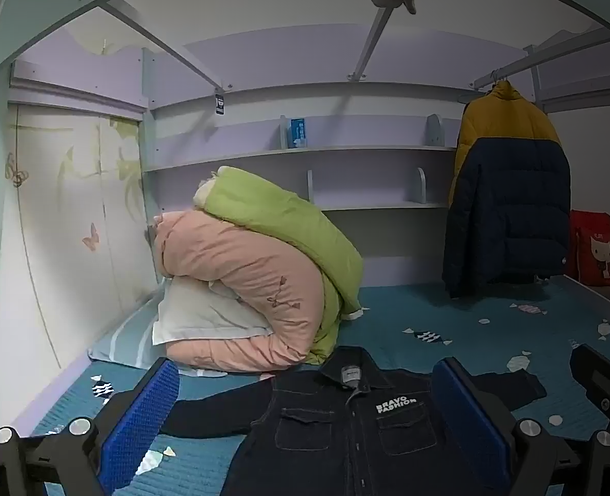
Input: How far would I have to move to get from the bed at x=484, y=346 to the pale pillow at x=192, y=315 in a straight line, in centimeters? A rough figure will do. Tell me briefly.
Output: Close to 90 cm.
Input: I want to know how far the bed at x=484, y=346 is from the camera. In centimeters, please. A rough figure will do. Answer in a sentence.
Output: Its depth is about 85 cm.
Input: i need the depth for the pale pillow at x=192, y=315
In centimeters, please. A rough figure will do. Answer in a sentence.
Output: The camera is 84 cm from the pale pillow at x=192, y=315.
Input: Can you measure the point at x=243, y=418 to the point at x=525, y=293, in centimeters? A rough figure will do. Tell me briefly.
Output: Roughly 128 cm in a straight line.
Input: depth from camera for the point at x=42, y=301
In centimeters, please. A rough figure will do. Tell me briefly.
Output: Approximately 66 cm.
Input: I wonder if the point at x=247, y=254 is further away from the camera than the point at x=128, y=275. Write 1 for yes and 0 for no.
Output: 0
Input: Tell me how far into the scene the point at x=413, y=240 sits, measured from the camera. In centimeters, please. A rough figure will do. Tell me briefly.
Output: Depth: 137 cm.
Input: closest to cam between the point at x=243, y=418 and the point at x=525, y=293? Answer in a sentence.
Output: I'd say the point at x=243, y=418.
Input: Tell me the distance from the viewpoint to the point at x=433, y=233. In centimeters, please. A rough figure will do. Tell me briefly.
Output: Depth: 136 cm.
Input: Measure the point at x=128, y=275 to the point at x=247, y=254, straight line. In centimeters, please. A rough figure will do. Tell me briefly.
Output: Estimated: 66 cm.
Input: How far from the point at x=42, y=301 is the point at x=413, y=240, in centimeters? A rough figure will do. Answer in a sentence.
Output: They're about 145 cm apart.
